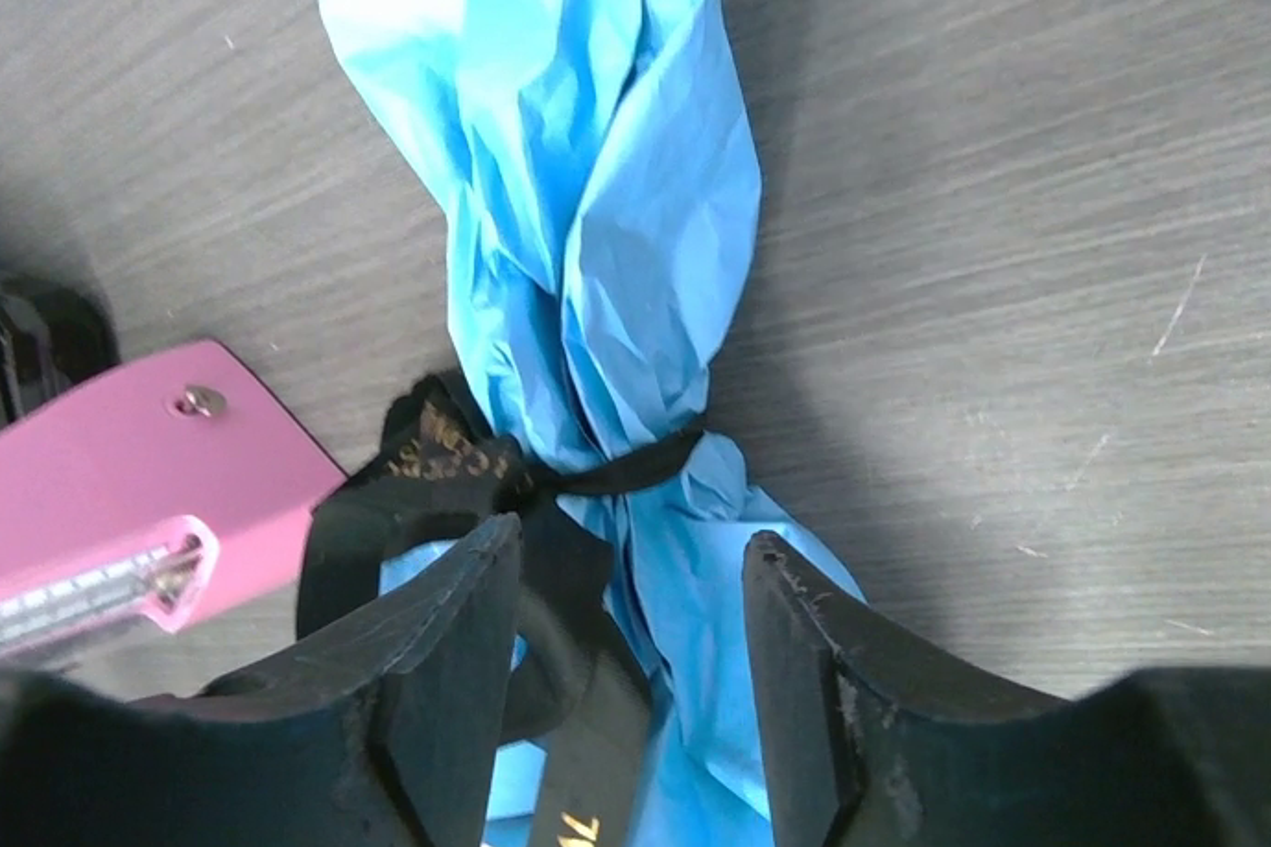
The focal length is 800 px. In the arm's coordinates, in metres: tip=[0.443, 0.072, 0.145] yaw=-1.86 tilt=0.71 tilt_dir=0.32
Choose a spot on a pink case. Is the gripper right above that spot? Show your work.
Pink case: at (137, 469)
Spot straight below the gripper: (811, 386)
Offset right in the picture ≈ -0.251 m
Offset up in the picture ≈ -0.047 m
Picture right, in the arm's axes = (cos(yaw), sin(yaw)) = (cos(-1.86), sin(-1.86)) = (-0.285, -0.958)
Picture up, in the arm's axes = (-sin(yaw), cos(yaw)) = (0.958, -0.285)
Move = offset right × picture right + offset up × picture up = -0.251 × (-0.285, -0.958) + (-0.047) × (0.958, -0.285) = (0.027, 0.254) m
New position = tip + move = (0.443, 0.072) + (0.027, 0.254) = (0.470, 0.326) m
Length of the move = √(0.027² + 0.254²) = 0.255 m
Lined up (within 0.02 m)? 0.255 ≥ 0.02, so no
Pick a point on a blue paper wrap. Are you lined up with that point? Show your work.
Blue paper wrap: at (556, 106)
Spot straight below the gripper: (811, 386)
Offset right in the picture ≈ -0.042 m
Offset up in the picture ≈ 0.079 m
Picture right, in the arm's axes = (cos(yaw), sin(yaw)) = (cos(-1.86), sin(-1.86)) = (-0.285, -0.958)
Picture up, in the arm's axes = (-sin(yaw), cos(yaw)) = (0.958, -0.285)
Move = offset right × picture right + offset up × picture up = -0.042 × (-0.285, -0.958) + 0.079 × (0.958, -0.285) = (0.088, 0.018) m
New position = tip + move = (0.443, 0.072) + (0.088, 0.018) = (0.531, 0.090) m
Length of the move = √(0.088² + 0.018²) = 0.090 m
Lined up (within 0.02 m)? 0.090 ≥ 0.02, so no
